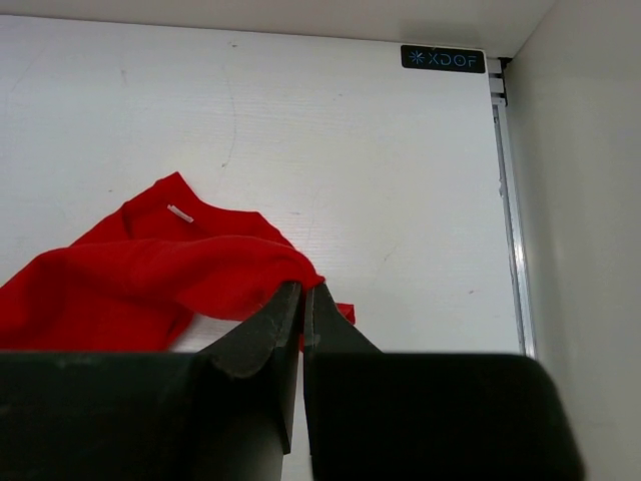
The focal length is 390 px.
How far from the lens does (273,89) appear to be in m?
0.47

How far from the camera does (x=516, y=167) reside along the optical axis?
495 mm

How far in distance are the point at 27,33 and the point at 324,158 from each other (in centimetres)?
37.9

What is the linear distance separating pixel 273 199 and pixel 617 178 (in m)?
0.34

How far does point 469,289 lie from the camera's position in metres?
0.43

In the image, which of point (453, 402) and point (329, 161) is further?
point (329, 161)

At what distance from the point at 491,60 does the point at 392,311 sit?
1.213ft

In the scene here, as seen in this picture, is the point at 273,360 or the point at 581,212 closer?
the point at 273,360

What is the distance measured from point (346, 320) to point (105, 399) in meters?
0.07

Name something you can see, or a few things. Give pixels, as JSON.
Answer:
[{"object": "cloth", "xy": [150, 286]}]

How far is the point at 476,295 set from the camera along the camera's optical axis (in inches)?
17.01

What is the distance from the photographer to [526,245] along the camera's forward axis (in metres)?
0.47

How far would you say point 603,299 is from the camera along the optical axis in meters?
0.39

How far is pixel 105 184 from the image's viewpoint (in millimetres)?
424

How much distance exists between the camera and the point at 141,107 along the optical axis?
1.471 feet

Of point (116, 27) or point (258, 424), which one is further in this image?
point (116, 27)

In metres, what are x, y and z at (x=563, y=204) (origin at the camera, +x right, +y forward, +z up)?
(0.276, 0.442, 0.047)

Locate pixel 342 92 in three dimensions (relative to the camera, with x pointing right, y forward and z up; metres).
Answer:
(0.026, 0.477, 0.187)
